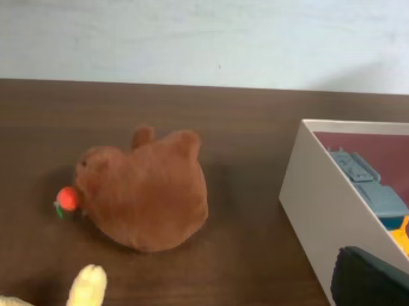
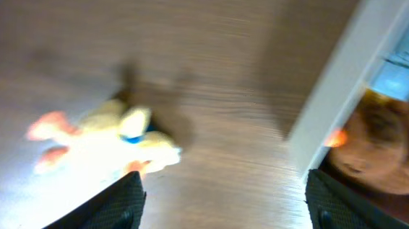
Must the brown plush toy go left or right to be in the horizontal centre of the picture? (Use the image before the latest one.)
right

